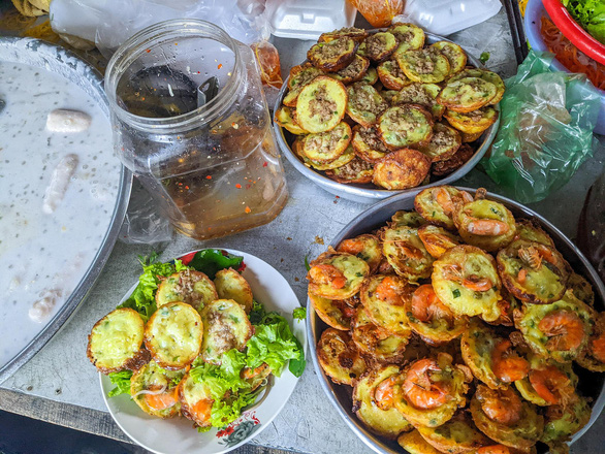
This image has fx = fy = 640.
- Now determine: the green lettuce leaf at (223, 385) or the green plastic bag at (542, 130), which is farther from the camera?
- The green plastic bag.
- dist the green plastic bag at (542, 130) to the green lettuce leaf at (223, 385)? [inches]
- 18.7 inches.
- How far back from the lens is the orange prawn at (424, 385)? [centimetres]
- 57.5 centimetres.
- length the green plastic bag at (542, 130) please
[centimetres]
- 18.0 centimetres.
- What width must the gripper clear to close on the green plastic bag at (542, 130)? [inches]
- 4.6 inches.
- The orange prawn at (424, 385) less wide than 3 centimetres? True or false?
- False.
